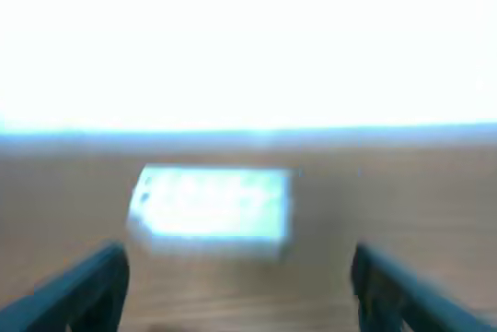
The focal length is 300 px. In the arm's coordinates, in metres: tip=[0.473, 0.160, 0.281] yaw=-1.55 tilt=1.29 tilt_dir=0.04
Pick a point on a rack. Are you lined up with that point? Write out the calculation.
Rack: at (213, 207)
Going straight down, the gripper lands: below the picture
Offset right in the picture ≈ -0.066 m
Offset up in the picture ≈ 0.145 m
Picture right, in the arm's axes = (cos(yaw), sin(yaw)) = (cos(-1.55), sin(-1.55)) = (0.021, -1.000)
Picture up, in the arm's axes = (-sin(yaw), cos(yaw)) = (1.000, 0.021)
Move = offset right * picture right + offset up * picture up = -0.066 * (0.021, -1.000) + 0.145 * (1.000, 0.021) = (0.144, 0.069) m
New position = tip + move = (0.473, 0.160) + (0.144, 0.069) = (0.617, 0.229) m
Distance to move = sqrt(0.144^2 + 0.069^2) = 0.160 m
Lined up (within 0.02 m)? 0.160 >= 0.02, so no
